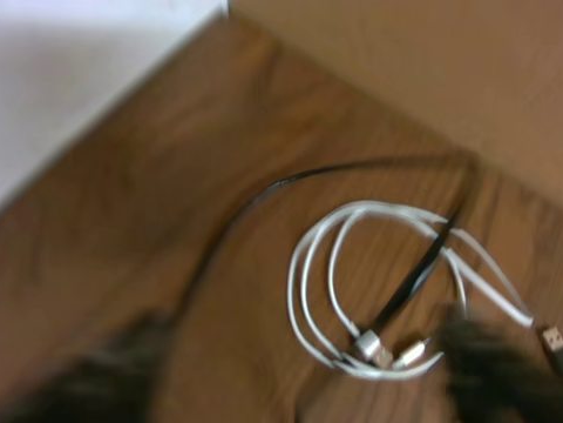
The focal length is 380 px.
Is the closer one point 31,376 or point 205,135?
point 31,376

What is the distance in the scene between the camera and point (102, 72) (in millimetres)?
287

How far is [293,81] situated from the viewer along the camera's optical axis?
348 millimetres

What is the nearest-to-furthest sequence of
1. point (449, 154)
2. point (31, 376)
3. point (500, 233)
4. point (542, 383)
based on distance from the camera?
point (542, 383), point (31, 376), point (500, 233), point (449, 154)

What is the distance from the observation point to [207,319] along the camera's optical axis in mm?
260

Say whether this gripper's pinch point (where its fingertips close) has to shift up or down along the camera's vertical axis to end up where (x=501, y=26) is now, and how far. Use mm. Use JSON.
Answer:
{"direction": "up", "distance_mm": 146}

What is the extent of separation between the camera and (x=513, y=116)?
0.263 m

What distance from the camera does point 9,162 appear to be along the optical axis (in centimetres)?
26.1

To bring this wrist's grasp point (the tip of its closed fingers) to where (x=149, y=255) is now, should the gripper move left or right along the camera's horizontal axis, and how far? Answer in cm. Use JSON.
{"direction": "left", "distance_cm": 9.7}

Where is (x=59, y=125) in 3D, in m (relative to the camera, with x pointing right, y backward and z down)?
(-0.161, -0.278, -0.062)

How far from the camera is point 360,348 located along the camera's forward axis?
0.258 m

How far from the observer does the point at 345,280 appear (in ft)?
0.906

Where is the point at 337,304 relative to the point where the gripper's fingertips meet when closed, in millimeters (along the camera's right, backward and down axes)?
(37, -173, 31)

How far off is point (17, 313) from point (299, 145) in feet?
0.773

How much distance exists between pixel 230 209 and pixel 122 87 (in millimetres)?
136

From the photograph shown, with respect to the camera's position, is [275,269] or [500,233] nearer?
[275,269]

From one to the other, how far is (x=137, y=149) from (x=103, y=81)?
0.056 metres

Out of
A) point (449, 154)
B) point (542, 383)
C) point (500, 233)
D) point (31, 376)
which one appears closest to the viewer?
point (542, 383)

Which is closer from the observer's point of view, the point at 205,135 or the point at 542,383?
the point at 542,383

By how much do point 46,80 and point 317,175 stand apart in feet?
0.658

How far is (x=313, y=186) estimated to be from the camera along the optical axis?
0.306 m

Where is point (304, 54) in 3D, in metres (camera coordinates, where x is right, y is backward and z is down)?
(0.021, -0.338, -0.140)

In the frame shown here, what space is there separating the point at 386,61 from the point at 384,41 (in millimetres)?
17

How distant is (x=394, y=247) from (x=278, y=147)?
0.406 feet

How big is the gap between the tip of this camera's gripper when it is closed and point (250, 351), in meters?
0.170

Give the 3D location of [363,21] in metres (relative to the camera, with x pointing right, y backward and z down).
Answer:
(0.060, -0.276, -0.139)

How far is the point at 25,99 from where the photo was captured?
24.6cm
